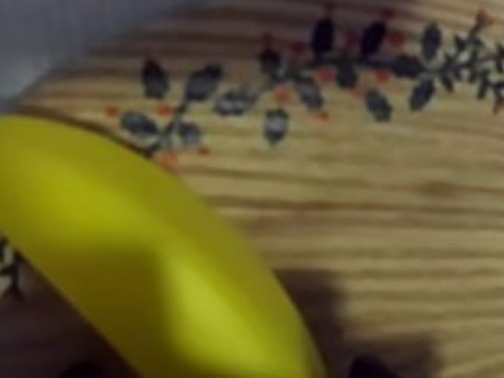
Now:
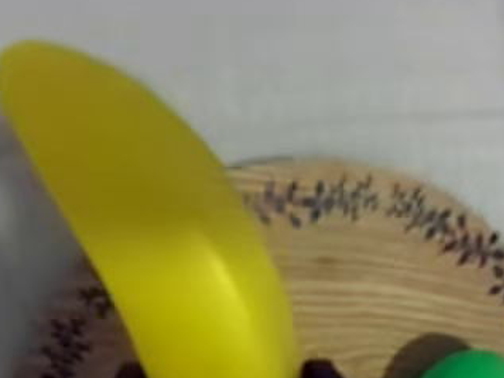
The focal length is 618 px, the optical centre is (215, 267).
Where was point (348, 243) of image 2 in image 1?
[485, 155]
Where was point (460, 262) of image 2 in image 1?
out of view
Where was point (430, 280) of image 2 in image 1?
out of view
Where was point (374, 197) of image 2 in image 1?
out of view
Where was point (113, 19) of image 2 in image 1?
out of view
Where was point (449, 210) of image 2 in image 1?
out of view
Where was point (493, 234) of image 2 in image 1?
out of view
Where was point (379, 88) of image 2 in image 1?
out of view
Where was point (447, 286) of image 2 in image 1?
out of view
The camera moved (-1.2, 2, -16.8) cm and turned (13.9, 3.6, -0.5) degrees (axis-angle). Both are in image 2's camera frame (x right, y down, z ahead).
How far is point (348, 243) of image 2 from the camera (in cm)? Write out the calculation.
Match in image 1: (485, 155)
Lens distortion: too large to triangulate
Estimated depth: about 31.4 cm
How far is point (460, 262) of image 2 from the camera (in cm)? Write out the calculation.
Match in image 1: out of view, so can't triangulate
Estimated depth: about 32.4 cm
